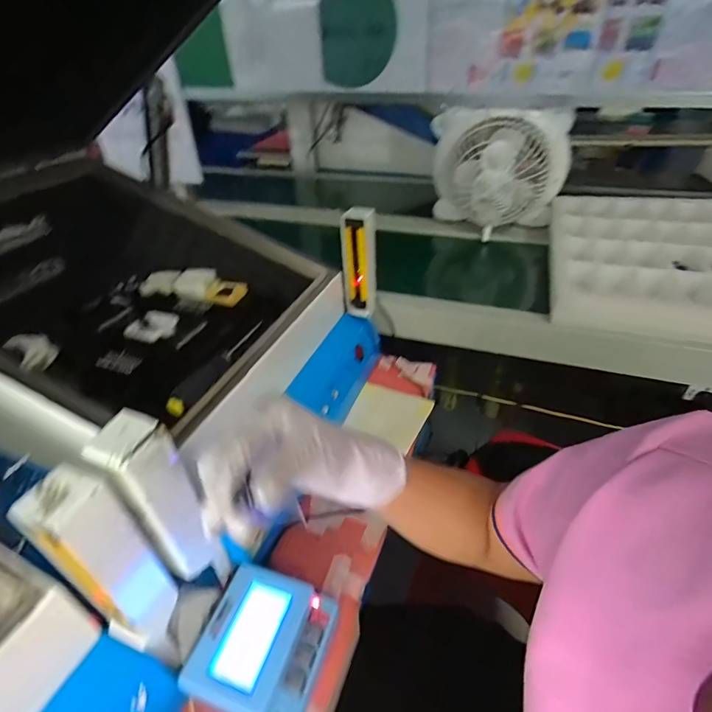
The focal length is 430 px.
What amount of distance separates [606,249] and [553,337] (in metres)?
0.221

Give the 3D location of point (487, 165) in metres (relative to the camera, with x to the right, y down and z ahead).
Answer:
(0.238, -0.345, 0.777)

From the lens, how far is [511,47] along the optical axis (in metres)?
0.775

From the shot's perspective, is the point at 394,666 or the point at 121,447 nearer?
the point at 121,447

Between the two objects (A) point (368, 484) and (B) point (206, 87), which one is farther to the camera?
(B) point (206, 87)

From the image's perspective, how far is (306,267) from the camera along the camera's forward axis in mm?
645

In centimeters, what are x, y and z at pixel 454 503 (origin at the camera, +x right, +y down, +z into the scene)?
(8.8, 13.2, 38.4)

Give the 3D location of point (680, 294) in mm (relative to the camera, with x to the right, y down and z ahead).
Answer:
(491, -93, 649)

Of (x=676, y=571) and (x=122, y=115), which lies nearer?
(x=676, y=571)

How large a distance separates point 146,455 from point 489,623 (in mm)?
516

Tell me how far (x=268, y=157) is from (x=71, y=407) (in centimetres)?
136.3

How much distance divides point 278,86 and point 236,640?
3.582 ft

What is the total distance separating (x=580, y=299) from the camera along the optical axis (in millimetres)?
606

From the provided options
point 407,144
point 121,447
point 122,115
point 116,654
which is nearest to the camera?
point 121,447

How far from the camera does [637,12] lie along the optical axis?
2.124 ft

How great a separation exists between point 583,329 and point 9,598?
67.9 centimetres

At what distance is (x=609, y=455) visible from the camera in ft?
0.941

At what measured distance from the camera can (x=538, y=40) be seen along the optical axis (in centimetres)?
74.3

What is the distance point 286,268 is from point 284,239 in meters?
0.610

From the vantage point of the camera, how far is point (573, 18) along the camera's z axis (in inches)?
26.12

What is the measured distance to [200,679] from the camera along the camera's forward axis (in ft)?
1.098

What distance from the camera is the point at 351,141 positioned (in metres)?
1.409

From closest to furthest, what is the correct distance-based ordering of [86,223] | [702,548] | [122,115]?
1. [702,548]
2. [86,223]
3. [122,115]
